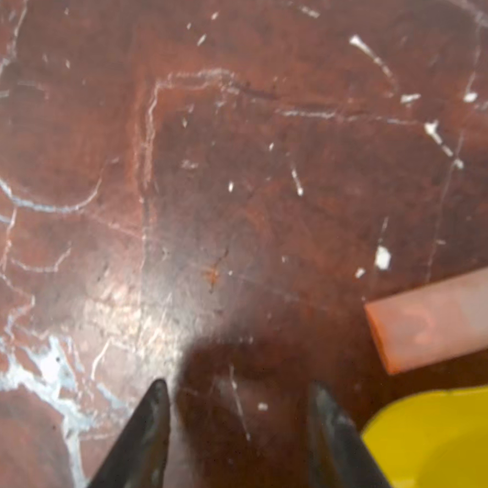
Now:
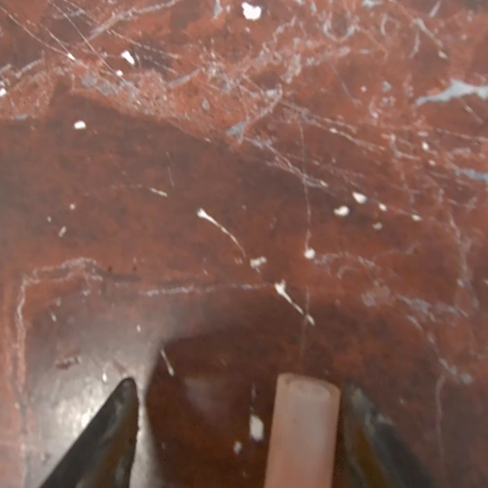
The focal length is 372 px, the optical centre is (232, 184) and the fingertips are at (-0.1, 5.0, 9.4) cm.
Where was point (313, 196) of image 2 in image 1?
[485, 37]
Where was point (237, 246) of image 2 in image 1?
[389, 79]
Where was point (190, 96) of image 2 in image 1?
out of view
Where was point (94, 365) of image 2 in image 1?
[222, 175]
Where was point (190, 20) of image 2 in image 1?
out of view
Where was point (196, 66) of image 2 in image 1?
out of view
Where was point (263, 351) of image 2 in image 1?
[401, 188]
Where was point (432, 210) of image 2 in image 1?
out of view
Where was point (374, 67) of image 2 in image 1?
out of view
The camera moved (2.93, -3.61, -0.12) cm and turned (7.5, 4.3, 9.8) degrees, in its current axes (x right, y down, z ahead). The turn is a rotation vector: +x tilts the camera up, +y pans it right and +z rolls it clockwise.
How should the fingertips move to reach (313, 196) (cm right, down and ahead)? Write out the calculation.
In image 1: (485, 37)
Lens distortion: small
Corrected for the turn = (485, 37) rotated by (-7.5, -4.3, -9.8) degrees = (414, 61)
Parallax in y = 61 - 196 = -135 px
Pixels from centre = 61 - 184 = -123 px
Depth = (focal length × move down - pixels from centre × move ahead) / parallax = (372 × (-3.61) - (-123) × (-0.12)) / (-135) = (-1342.92 - 14.76) / (-135) = -1357.68 / (-135) = 10.1 cm
Right of the camera = (x - centre x) × depth / focal length = (313 - 232) × 10.1 / 372 = 2.2 cm
Down from the camera = (y - centre y) × depth / focal length = (196 - 184) × 10.1 / 372 = 0.3 cm
From the fingertips = (right, down, depth) - fingertips = (2.2, 0.3, 10.1) - (-0.1, 5.0, 9.4) = (2.3, -4.7, 0.7) cm
Between the fingers? no
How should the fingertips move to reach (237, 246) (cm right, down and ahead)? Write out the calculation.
In image 1: (389, 79)
Lens distortion: small
Corrected for the turn = (389, 79) rotated by (-7.5, -4.3, -9.8) degrees = (338, 111)
Parallax in y = 111 - 246 = -135 px
Pixels from centre = 111 - 184 = -73 px
Depth = (focal length × move down - pixels from centre × move ahead) / parallax = (372 × (-3.61) - (-73) × (-0.12)) / (-135) = (-1342.92 - 8.76) / (-135) = -1351.68 / (-135) = 10.0 cm
Right of the camera = (x - centre x) × depth / focal length = (237 - 232) × 10.0 / 372 = 0.1 cm
Down from the camera = (y - centre y) × depth / focal length = (246 - 184) × 10.0 / 372 = 1.7 cm
From the fingertips = (right, down, depth) - fingertips = (0.1, 1.7, 10.0) - (-0.1, 5.0, 9.4) = (0.2, -3.3, 0.6) cm
Between the fingers? no
